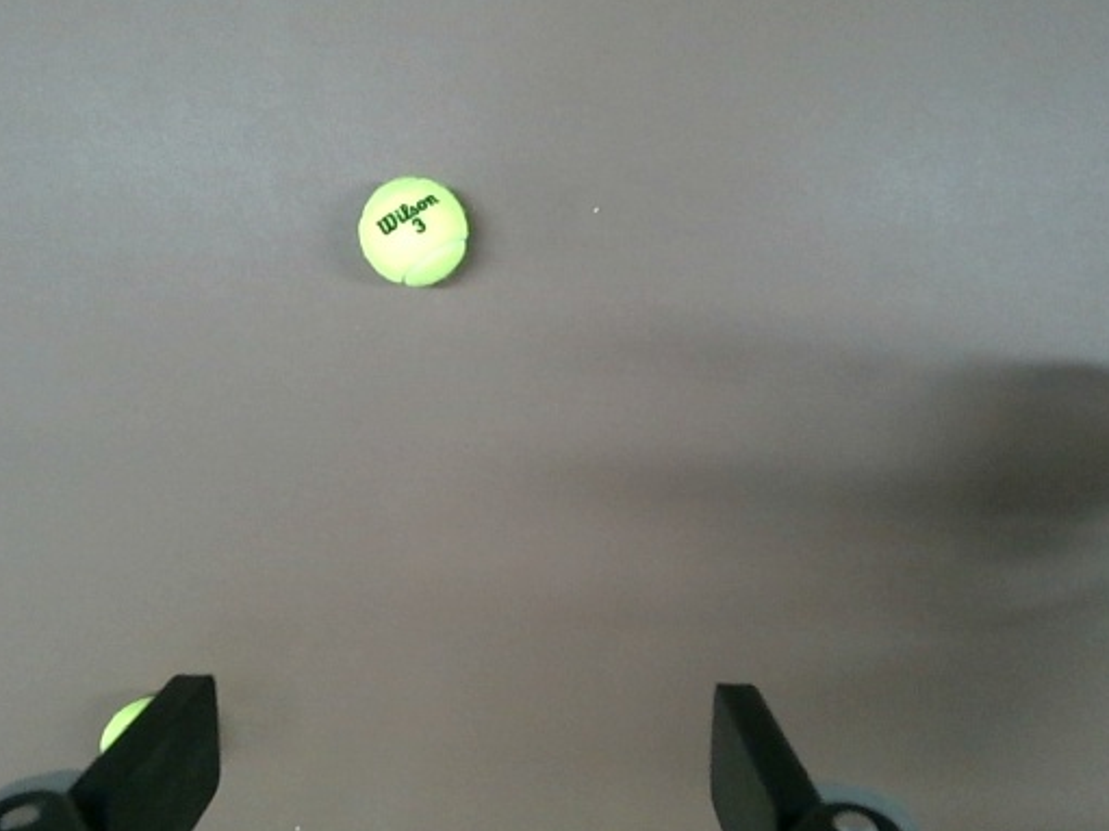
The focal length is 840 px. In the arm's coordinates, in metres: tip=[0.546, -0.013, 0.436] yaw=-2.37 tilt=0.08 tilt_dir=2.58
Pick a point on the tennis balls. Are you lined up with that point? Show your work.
Tennis balls: at (411, 233)
Going straight down, the gripper lands at: (492, 398)
Offset right in the image ≈ -0.046 m
Offset up in the image ≈ 0.113 m
Image right, in the arm's axes = (cos(yaw), sin(yaw)) = (cos(-2.37), sin(-2.37)) = (-0.717, -0.697)
Image up, in the arm's axes = (-sin(yaw), cos(yaw)) = (0.697, -0.717)
Move = offset right × image right + offset up × image up = -0.046 × (-0.717, -0.697) + 0.113 × (0.697, -0.717) = (0.112, -0.049) m
New position = tip + move = (0.546, -0.013) + (0.112, -0.049) = (0.658, -0.062) m
Length of the move = √(0.112² + (-0.049)²) = 0.122 m
Lined up (within 0.02 m)? 0.122 ≥ 0.02, so no
